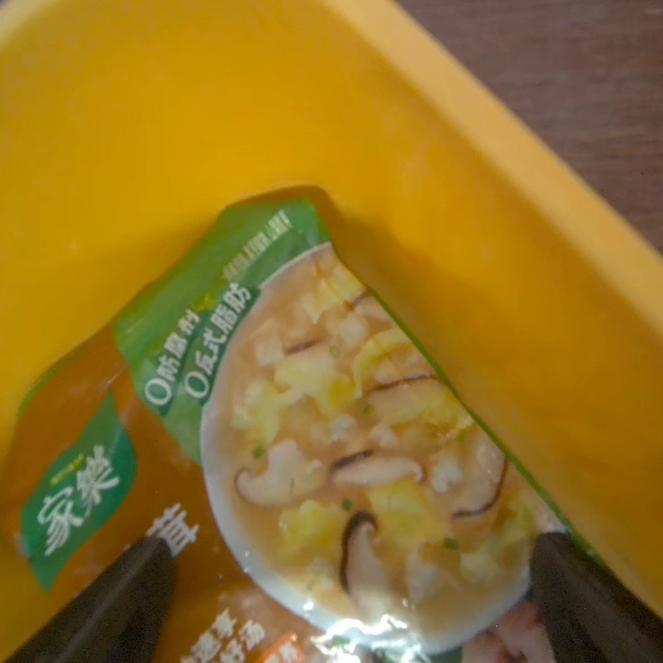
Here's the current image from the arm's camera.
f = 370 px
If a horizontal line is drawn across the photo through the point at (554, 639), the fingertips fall above it.
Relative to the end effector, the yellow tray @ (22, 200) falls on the left.
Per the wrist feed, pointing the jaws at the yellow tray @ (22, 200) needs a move up.
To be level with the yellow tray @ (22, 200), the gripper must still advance 2 cm.
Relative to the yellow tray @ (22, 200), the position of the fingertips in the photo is lower.
